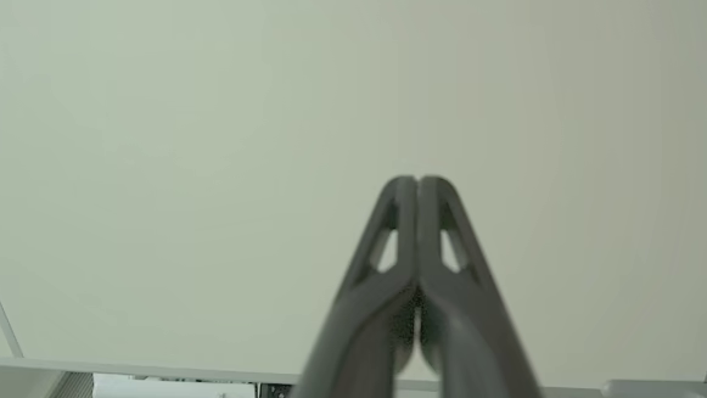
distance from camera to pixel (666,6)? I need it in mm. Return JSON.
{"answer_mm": 627}
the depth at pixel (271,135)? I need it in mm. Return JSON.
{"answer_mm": 788}
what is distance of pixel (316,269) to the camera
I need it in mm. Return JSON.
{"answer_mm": 902}
